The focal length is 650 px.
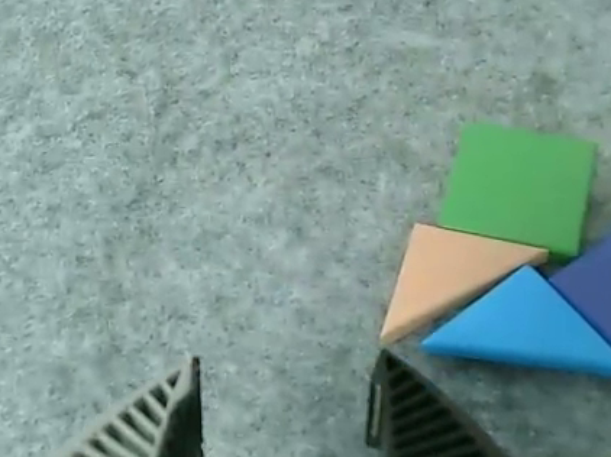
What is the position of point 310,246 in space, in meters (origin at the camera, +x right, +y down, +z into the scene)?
(0.001, 0.005, 0.182)

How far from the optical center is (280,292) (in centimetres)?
17.7

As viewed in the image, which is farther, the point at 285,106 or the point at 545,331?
the point at 285,106

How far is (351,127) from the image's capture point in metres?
0.20

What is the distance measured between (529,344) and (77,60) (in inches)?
6.89

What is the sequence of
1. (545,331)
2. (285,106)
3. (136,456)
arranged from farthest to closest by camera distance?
(285,106), (545,331), (136,456)

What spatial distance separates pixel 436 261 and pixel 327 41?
0.286 ft

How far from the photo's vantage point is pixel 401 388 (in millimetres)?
116

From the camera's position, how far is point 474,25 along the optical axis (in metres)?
0.21

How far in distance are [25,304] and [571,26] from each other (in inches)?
7.08

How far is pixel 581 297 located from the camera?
15.4cm

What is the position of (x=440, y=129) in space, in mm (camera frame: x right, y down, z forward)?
(39, -28, 193)

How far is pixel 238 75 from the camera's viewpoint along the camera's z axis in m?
0.21

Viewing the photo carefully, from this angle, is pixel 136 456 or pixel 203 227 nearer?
pixel 136 456

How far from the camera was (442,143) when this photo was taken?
0.19m

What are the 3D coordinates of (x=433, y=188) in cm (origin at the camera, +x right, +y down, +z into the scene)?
(3.5, -1.1, 18.5)

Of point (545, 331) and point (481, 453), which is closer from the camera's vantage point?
point (481, 453)

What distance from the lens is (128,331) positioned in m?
0.18

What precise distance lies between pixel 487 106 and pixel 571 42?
1.22 inches

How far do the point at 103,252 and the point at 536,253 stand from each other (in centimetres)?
12.0

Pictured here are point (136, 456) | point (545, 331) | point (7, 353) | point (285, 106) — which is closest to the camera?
point (136, 456)

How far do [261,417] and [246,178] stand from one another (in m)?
0.07

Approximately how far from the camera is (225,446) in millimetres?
160
